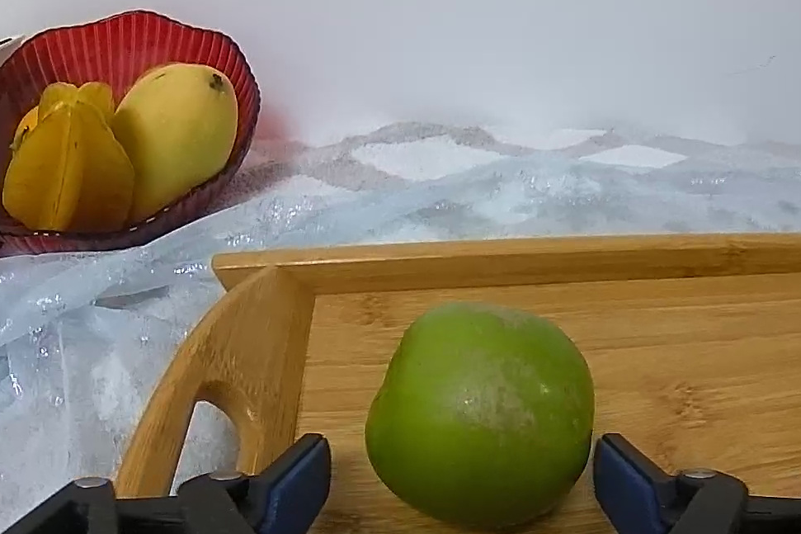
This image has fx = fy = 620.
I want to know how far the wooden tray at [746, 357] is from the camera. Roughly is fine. 0.22 m
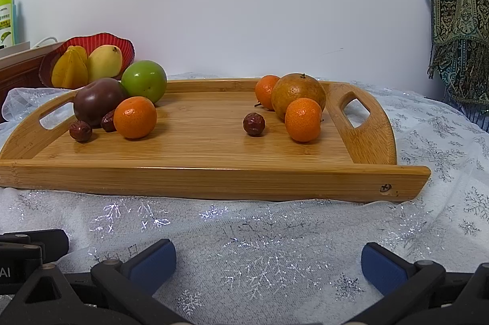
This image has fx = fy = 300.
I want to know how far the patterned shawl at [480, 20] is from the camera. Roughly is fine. 0.45 m
